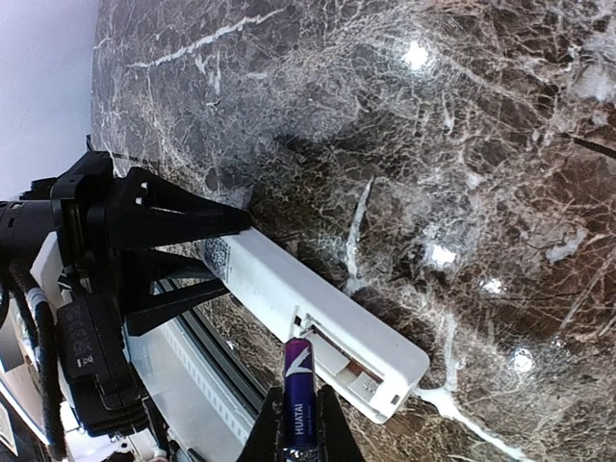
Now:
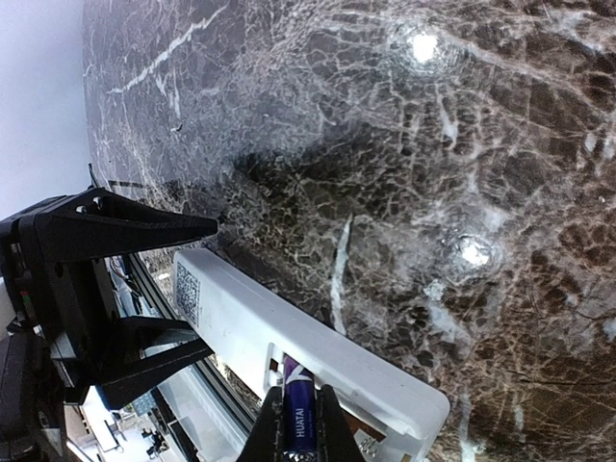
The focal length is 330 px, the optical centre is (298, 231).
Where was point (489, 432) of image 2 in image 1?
[468, 347]
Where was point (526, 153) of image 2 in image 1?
[496, 140]
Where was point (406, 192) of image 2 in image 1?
[415, 161]
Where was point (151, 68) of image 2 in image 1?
[190, 48]
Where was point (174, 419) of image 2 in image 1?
[147, 395]
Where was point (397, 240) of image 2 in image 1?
[406, 194]
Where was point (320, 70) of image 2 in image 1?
[361, 72]
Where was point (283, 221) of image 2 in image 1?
[313, 182]
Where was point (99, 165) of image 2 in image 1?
[102, 136]
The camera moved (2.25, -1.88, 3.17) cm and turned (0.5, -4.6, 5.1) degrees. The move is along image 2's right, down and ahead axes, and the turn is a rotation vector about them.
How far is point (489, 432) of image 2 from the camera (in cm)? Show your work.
Match in image 1: (468, 347)
Lens distortion: too large to triangulate
Depth by eye ≈ 7.1 cm
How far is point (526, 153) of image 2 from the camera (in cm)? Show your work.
Match in image 1: (496, 140)
Lens distortion: too large to triangulate
Depth by eye ≈ 5.2 cm
